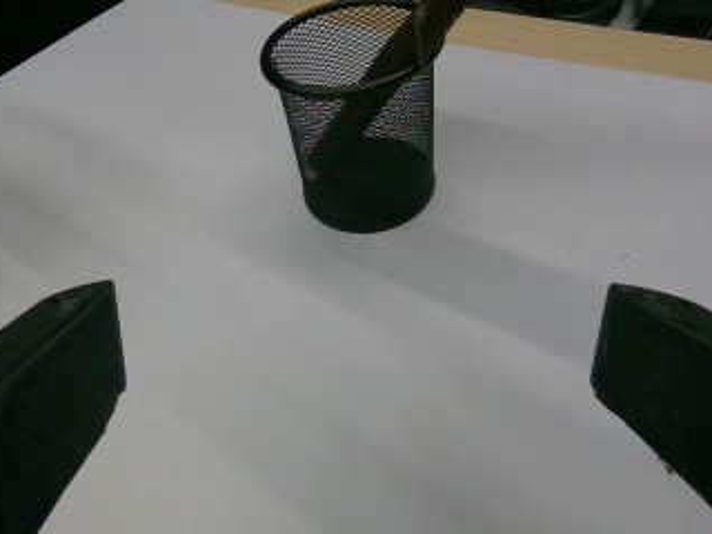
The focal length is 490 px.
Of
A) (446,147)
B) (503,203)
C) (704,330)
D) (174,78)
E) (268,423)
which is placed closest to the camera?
(704,330)

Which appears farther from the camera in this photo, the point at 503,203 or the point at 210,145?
the point at 210,145

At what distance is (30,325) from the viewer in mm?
65

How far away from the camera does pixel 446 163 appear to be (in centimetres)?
31.7

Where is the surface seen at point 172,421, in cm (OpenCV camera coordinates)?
(-8.9, 7.5, 22.8)

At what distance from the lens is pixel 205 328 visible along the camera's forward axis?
0.850 feet

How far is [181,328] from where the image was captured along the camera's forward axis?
0.855ft

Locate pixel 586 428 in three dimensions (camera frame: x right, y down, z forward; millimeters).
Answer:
(95, 67, 210)

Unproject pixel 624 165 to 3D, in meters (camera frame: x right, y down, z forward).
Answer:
(0.157, -0.060, 0.298)

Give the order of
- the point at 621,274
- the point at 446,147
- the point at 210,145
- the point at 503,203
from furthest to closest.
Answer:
the point at 210,145 > the point at 446,147 > the point at 503,203 > the point at 621,274

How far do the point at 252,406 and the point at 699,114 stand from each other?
0.318m

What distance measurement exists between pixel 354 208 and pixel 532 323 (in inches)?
4.33

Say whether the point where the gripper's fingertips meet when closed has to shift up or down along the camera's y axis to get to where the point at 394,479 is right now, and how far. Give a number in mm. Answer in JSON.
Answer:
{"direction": "down", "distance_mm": 83}

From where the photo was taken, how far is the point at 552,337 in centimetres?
23.6

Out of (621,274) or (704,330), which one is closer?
(704,330)

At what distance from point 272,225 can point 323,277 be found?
54mm

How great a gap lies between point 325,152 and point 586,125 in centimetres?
18.2

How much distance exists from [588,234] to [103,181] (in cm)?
32.5

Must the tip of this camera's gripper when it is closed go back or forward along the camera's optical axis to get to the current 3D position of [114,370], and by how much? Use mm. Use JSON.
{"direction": "back", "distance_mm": 35}

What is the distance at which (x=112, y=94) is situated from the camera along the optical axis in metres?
0.421

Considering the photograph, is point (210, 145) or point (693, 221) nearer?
point (693, 221)

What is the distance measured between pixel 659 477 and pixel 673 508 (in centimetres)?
1.1

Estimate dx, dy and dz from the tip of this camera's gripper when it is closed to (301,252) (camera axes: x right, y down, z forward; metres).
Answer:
(-0.031, -0.015, 0.171)

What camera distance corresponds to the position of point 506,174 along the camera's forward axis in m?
0.304

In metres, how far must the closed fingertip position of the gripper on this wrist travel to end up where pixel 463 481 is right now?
0.128

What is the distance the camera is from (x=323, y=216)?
0.955 feet

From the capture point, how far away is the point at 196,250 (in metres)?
0.295
